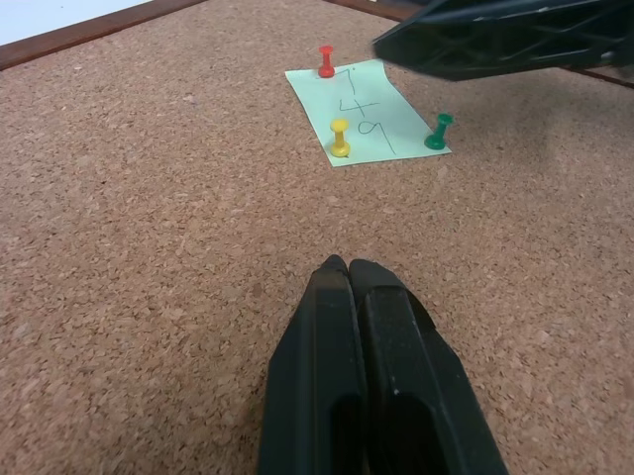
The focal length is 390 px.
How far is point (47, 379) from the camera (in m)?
0.086
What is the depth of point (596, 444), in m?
0.086
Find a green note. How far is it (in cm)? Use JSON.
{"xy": [388, 131], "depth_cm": 16.4}
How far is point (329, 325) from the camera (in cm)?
6.9
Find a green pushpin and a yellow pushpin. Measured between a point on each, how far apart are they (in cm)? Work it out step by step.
Green pushpin: at (434, 142), depth ~ 15.7 cm
Yellow pushpin: at (340, 148), depth ~ 14.8 cm
Gap across the image ~ 3.9 cm
Depth gap = 15.7 - 14.8 = 0.9 cm
Total distance = sqrt(gap across the image**2 + depth gap**2) = sqrt(3.9**2 + 0.9**2) = 4.0 cm
